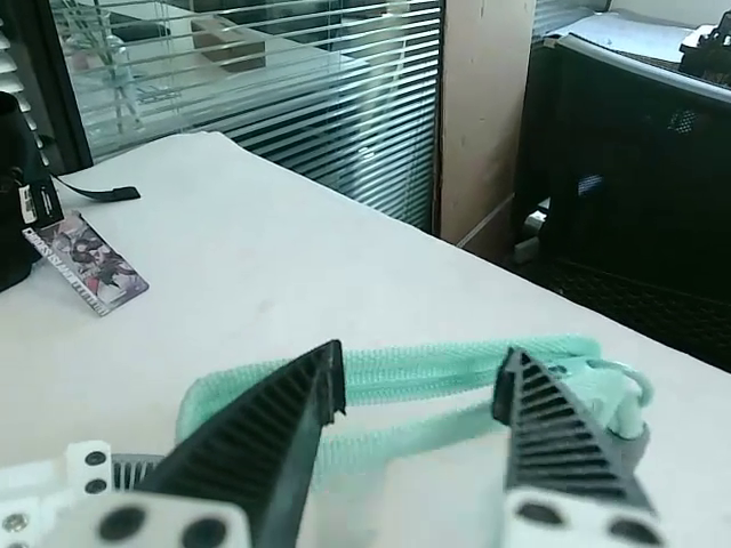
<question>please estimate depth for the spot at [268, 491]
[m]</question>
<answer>roughly 0.083 meters</answer>
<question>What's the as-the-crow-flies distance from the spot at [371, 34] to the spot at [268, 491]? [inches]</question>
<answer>roughly 42.7 inches</answer>
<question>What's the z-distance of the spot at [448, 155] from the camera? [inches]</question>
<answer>roughly 47.6 inches</answer>
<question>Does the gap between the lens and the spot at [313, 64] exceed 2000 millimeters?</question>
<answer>no</answer>
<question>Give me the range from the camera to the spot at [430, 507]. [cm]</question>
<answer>roughly 33.1 centimeters</answer>
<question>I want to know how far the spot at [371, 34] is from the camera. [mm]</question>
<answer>roughly 1037 millimeters</answer>
